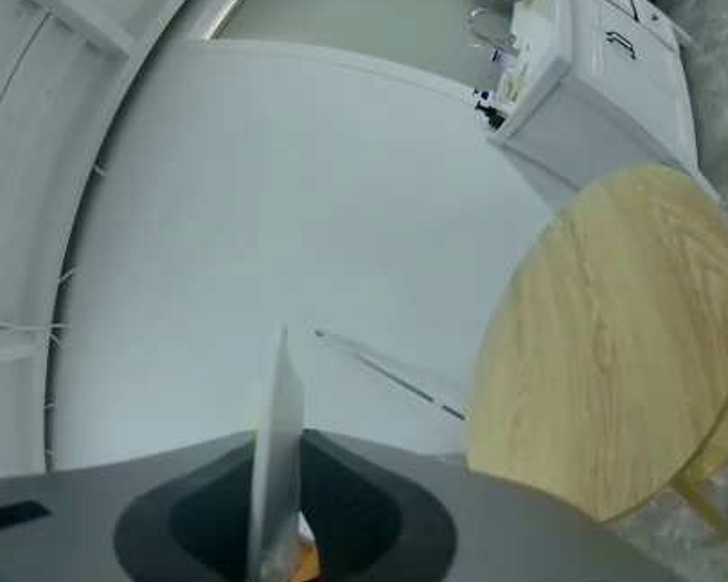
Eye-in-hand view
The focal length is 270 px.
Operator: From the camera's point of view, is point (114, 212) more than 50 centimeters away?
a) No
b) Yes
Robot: b
